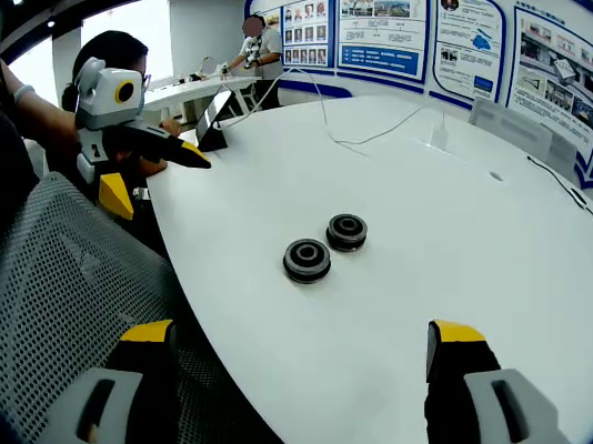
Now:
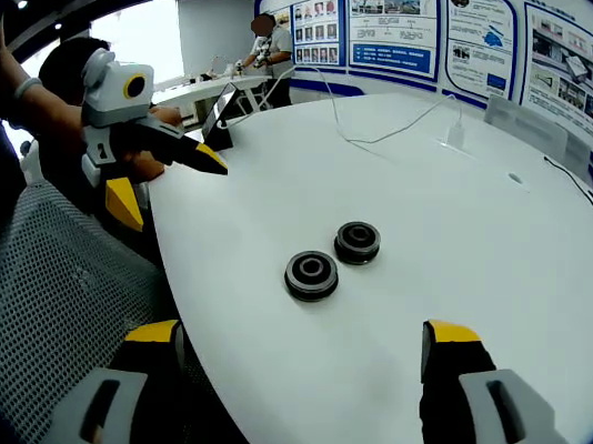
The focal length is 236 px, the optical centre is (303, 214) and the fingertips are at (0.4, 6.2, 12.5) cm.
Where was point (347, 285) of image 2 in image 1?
[338, 269]
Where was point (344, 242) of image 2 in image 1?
[335, 231]
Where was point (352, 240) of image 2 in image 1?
[342, 229]
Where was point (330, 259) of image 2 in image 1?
[323, 246]
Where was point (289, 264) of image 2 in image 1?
[287, 250]
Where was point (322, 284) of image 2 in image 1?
[317, 267]
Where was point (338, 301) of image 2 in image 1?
[331, 283]
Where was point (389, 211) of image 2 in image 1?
[376, 205]
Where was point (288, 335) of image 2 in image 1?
[287, 313]
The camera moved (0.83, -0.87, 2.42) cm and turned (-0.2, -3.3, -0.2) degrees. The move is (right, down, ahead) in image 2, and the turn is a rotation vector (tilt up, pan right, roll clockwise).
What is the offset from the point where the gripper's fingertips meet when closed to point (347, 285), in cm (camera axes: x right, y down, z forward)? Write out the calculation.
In image 1: (338, 269)
Lens distortion: too large to triangulate
Estimated depth ≈ 19.3 cm
Right of the camera ≈ 3.8 cm
Down from the camera ≈ 6.1 cm
Offset = (right, down, depth) - fingertips = (3.8, 6.1, 19.3) - (0.4, 6.2, 12.5) = (3.4, -0.1, 6.8) cm
Is that point where the fingertips would close? no
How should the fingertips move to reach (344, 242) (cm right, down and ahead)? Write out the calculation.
In image 1: (335, 231)
Lens distortion: small
Corrected for the turn = (335, 231) rotated by (0.2, 3.3, 0.2) degrees = (349, 230)
Disparity in y = 230 - 242 = -12 px
Pixels from centre = 230 - 214 = 16 px
Depth = (focal length × move down - pixels from centre × move ahead) / disparity = (236 × (-0.87) - 16 × 2.42) / (-12) = (-205.32 - 38.72) / (-12) = -244.04 / (-12) = 20.3 cm
Right of the camera ≈ 3.7 cm
Down from the camera ≈ 2.4 cm
Offset = (right, down, depth) - fingertips = (3.7, 2.4, 20.3) - (0.4, 6.2, 12.5) = (3.3, -3.8, 7.8) cm
Is that point where the fingertips would close? no
